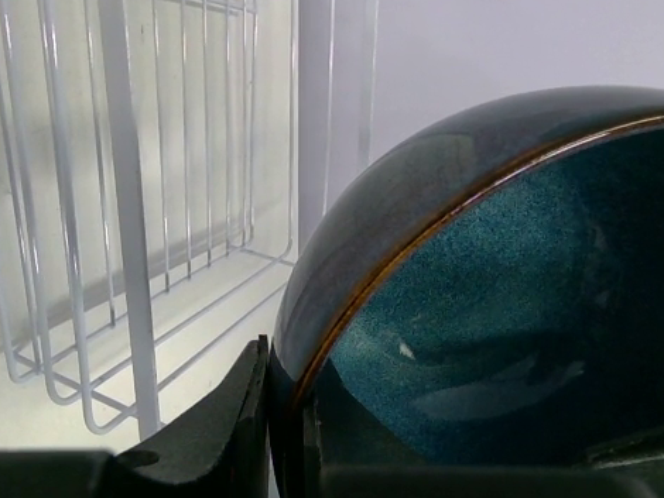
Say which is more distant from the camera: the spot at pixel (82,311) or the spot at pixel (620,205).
spot at pixel (82,311)
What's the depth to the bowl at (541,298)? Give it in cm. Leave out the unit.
17.7
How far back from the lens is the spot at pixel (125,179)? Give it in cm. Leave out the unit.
18.7
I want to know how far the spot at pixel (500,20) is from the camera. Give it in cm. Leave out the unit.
57.6
